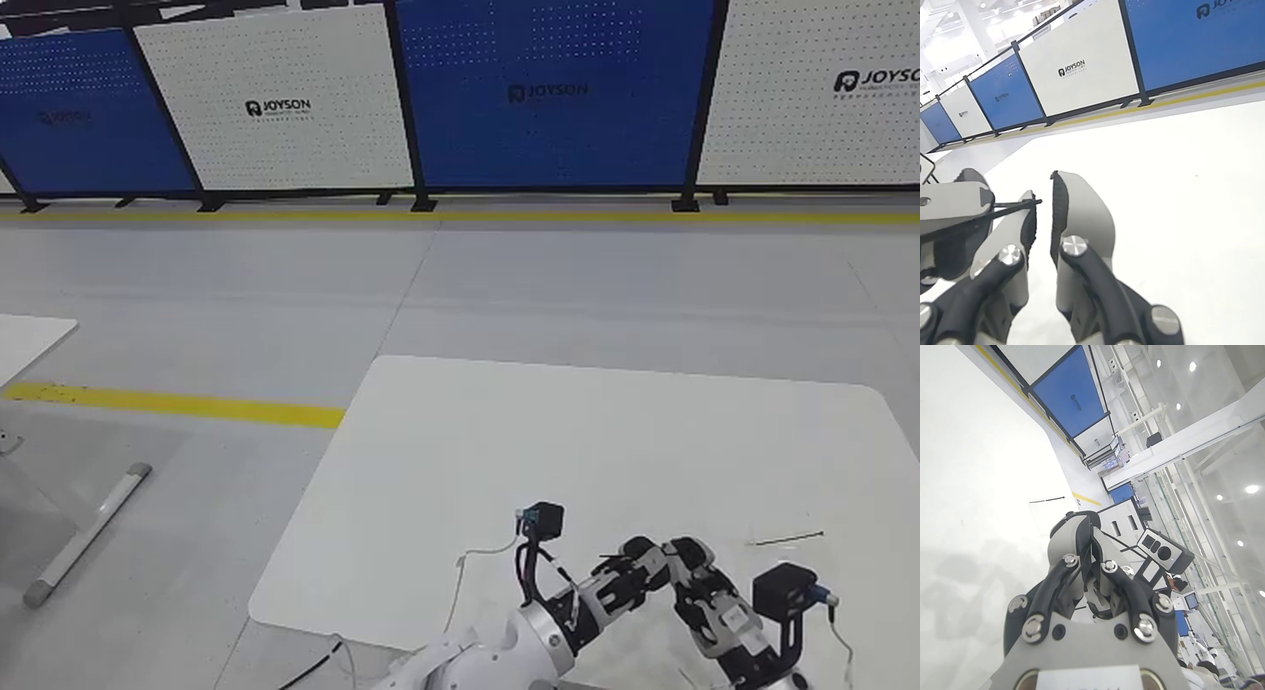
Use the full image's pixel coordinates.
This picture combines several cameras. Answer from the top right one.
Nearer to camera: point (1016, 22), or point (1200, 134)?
point (1200, 134)
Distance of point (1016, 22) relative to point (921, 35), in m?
2.36
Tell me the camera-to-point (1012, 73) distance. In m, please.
3.18
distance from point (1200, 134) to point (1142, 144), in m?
0.09
